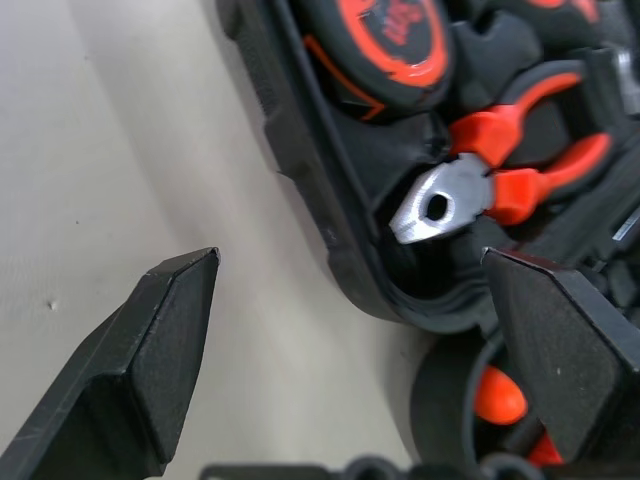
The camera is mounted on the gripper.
> In three-dimensional space, how far apart are the surface at (583, 104) and the surface at (397, 65) in mm? Number only.
108
> Where along the depth axis is the surface at (524, 120), counting from the camera in mm? Number only.
154
> Tell me the distance between the camera and the surface at (596, 124). I need it in mm. Number only.
174
> What's the camera depth reading for the surface at (418, 40) in mm? Number only.
121
> Report the depth value at the surface at (397, 65). I need it in mm. Number only.
115
> Given the surface at (130, 250) and the surface at (583, 104), return the one farther from the camera.
surface at (583, 104)
> depth from camera for the surface at (414, 30)
I need it in mm. Number only.
120
